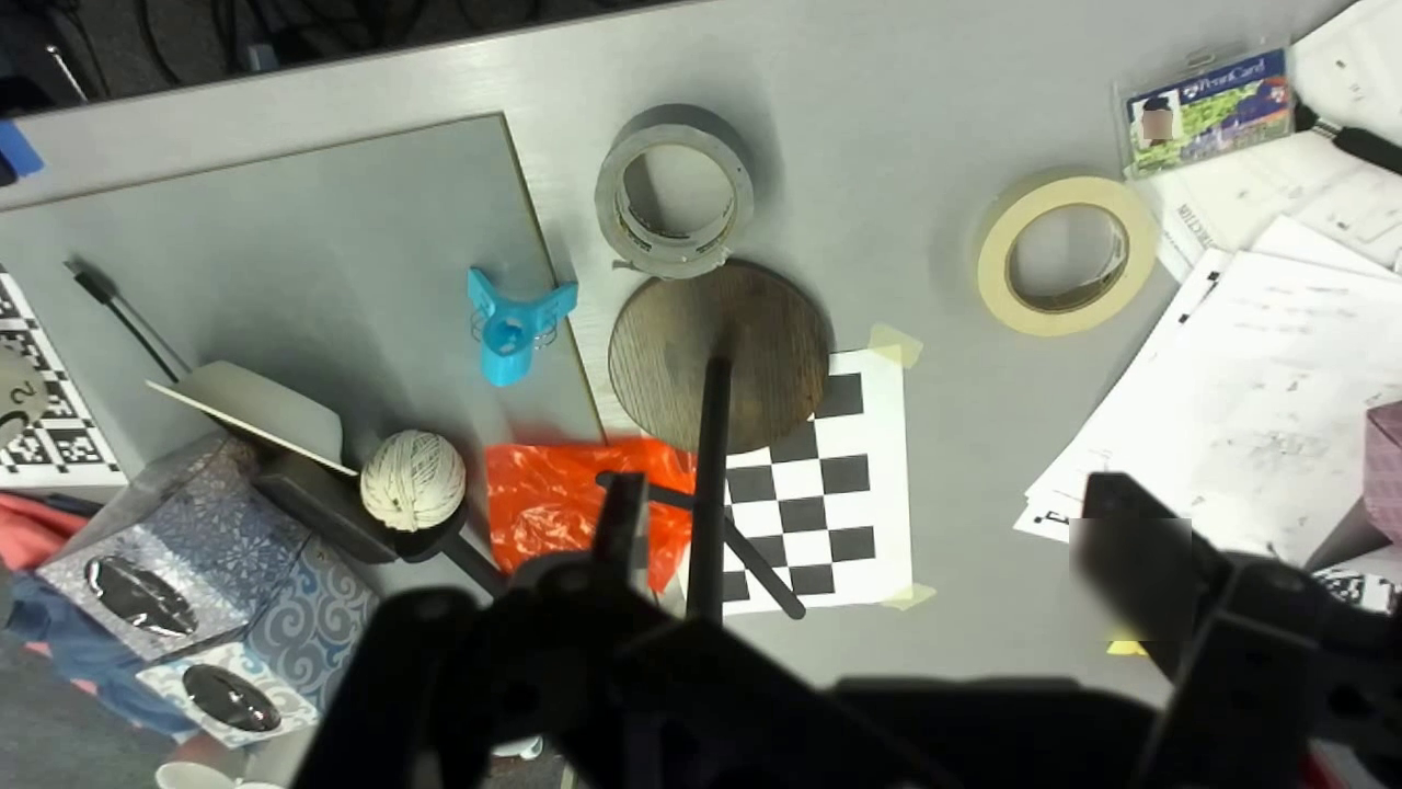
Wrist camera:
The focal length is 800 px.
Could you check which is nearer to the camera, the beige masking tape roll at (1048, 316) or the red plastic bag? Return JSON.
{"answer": "beige masking tape roll"}
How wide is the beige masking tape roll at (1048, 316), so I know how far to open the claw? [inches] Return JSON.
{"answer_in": 4.6}
